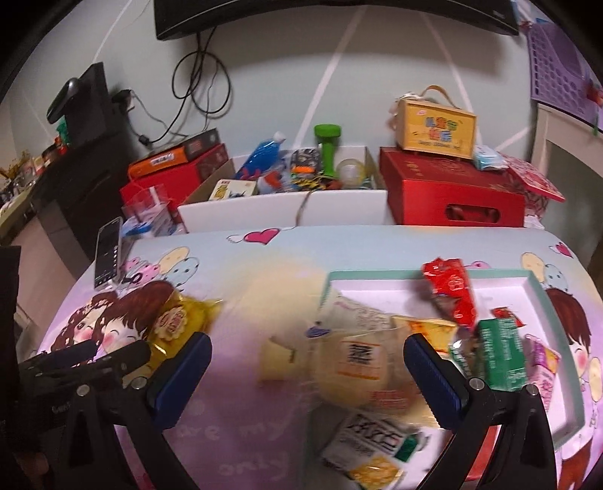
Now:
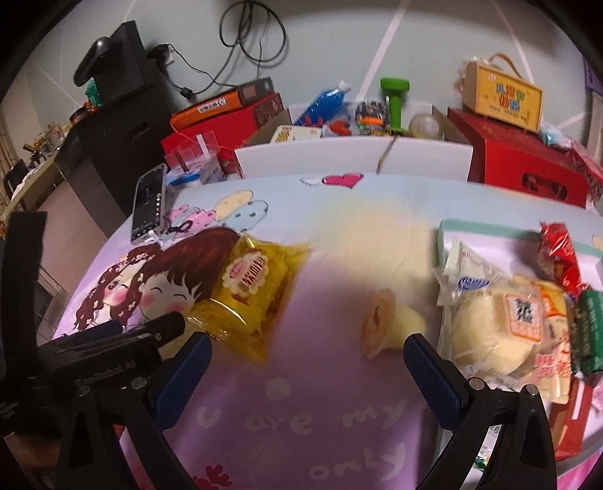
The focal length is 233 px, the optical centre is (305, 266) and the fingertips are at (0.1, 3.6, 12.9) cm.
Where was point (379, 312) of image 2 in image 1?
[261, 353]
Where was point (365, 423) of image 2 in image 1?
[256, 435]
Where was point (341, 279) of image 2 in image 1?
[244, 326]
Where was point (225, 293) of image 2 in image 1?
[156, 337]
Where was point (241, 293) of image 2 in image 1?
[167, 338]
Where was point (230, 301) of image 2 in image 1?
[160, 343]
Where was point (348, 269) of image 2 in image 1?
[250, 317]
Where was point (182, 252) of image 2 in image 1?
[133, 301]
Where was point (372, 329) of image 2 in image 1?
[259, 365]
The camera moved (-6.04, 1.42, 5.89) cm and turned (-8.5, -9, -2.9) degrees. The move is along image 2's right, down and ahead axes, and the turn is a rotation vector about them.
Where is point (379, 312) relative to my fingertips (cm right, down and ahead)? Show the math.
Match in image 1: (261, 353)
Lens distortion: too large to triangulate
Estimated depth ≈ 15.1 cm
Right of the camera ≈ 5.1 cm
Down from the camera ≈ 3.1 cm
Offset = (right, down, depth) − fingertips = (5.1, 3.1, 15.1) − (0.1, 3.6, 12.9) = (5.0, -0.5, 2.2) cm
Between the fingers? no
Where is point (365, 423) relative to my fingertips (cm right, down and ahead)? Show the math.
Match in image 1: (256, 435)
Lens distortion: too large to triangulate
Estimated depth ≈ 12.3 cm
Right of the camera ≈ 3.9 cm
Down from the camera ≈ 10.3 cm
Offset = (right, down, depth) − fingertips = (3.9, 10.3, 12.3) − (0.1, 3.6, 12.9) = (3.8, 6.7, -0.6) cm
Between the fingers? no
